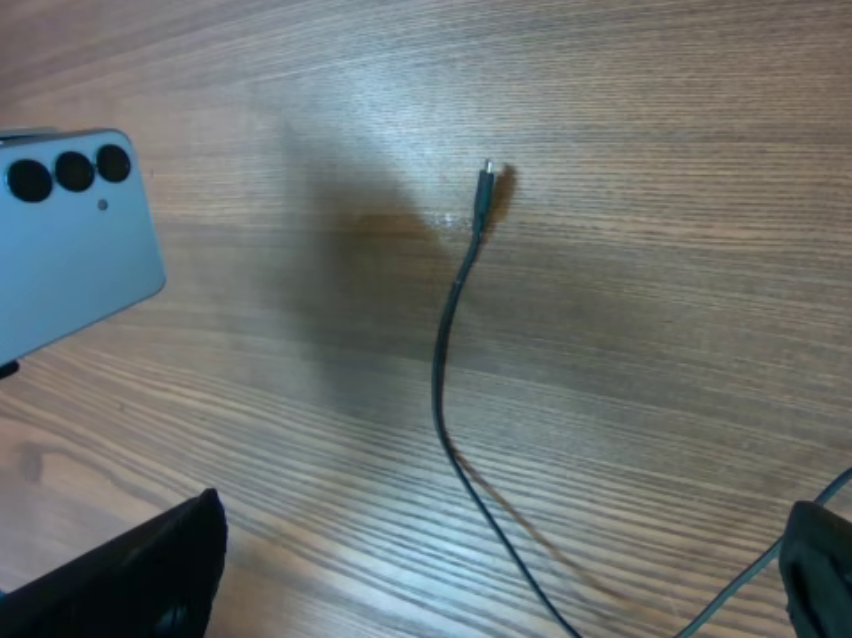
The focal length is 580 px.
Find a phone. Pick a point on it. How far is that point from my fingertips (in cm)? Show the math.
Where the fingertips would meet: at (502, 528), depth ~ 9.5 cm
Phone: at (52, 262), depth ~ 20.5 cm
Ahead = object depth - fingertip depth = 20.5 - 9.5 = 11.0 cm
Right of the fingertips ~ -16.1 cm
Down from the fingertips ~ -5.4 cm
Total distance = sqrt(ahead**2 + right**2 + down**2) = sqrt(11.0**2 + (-16.1)**2 + (-5.4)**2) = 20.2 cm
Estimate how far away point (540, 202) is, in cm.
32.0
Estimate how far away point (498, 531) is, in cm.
34.6
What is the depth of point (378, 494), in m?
0.384
